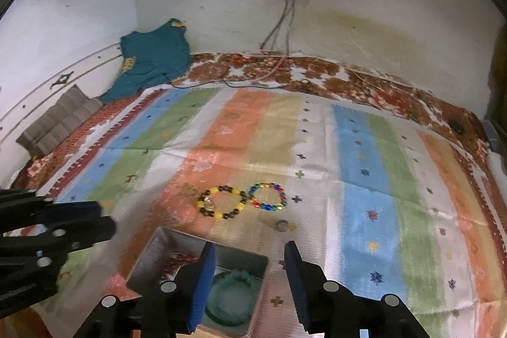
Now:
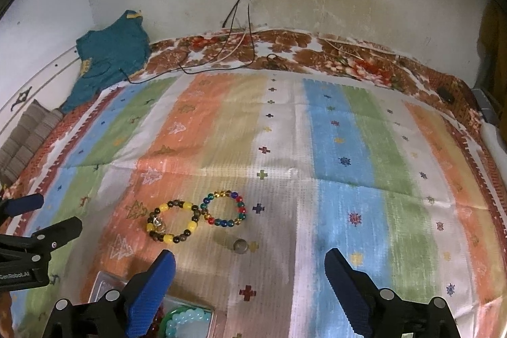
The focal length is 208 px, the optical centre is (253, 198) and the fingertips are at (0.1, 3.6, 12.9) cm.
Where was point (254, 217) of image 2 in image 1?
[293, 205]
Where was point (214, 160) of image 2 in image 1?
[259, 159]
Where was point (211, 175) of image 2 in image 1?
[256, 170]
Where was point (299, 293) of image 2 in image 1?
[329, 266]
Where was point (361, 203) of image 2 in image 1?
[378, 204]
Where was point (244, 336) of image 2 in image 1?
[282, 298]
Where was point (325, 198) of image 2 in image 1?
[349, 197]
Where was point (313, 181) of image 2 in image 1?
[340, 183]
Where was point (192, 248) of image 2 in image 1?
[239, 224]
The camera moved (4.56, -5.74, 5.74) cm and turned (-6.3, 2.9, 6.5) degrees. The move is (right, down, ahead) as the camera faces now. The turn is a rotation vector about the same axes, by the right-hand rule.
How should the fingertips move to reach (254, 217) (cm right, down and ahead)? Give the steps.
Match in image 1: (293, 205)
Lens distortion: small
Without the rotation = (293, 205) rotated by (6.3, -2.9, -6.5) degrees = (282, 178)
Shift in y = 178 - 217 = -39 px
Pixels from centre = 178 - 198 = -20 px
Depth = (focal length × move down - pixels from centre × move ahead) / shift = (208 × (-5.74) - (-20) × 5.74) / (-39) = (-1193.92 - (-114.8)) / (-39) = -1079.12 / (-39) = 27.7 cm
Right of the camera = (x - centre x) × depth / focal length = (254 - 253) × 27.7 / 208 = 0.1 cm
Down from the camera = (y - centre y) × depth / focal length = (217 - 198) × 27.7 / 208 = 2.5 cm
From the fingertips = (right, down, depth) - fingertips = (0.1, 2.5, 27.7) - (0.1, 3.6, 12.9) = (0.0, -1.1, 14.8) cm
Would the fingertips close on that exact spot? no
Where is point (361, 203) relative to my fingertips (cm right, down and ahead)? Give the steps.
Match in image 1: (378, 204)
Lens distortion: large, but it has little effect on this depth
Without the rotation = (378, 204) rotated by (6.3, -2.9, -6.5) degrees = (363, 168)
Shift in y = 168 - 203 = -35 px
Pixels from centre = 168 - 198 = -30 px
Depth = (focal length × move down - pixels from centre × move ahead) / shift = (208 × (-5.74) - (-30) × 5.74) / (-35) = (-1193.92 - (-172.2)) / (-35) = -1021.72 / (-35) = 29.2 cm
Right of the camera ≈ 17.0 cm
Down from the camera ≈ 0.7 cm
From the fingertips = (right, down, depth) - fingertips = (17.0, 0.7, 29.2) - (0.1, 3.6, 12.9) = (16.9, -2.9, 16.3) cm
Would the fingertips close on that exact spot? no
